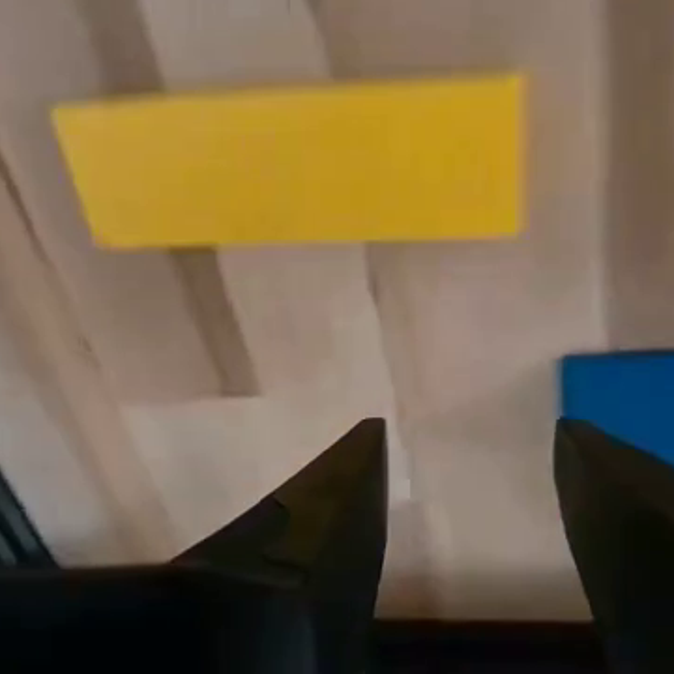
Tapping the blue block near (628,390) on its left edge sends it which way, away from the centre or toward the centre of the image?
away from the centre
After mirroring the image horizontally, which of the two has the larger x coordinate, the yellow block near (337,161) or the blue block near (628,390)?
the yellow block
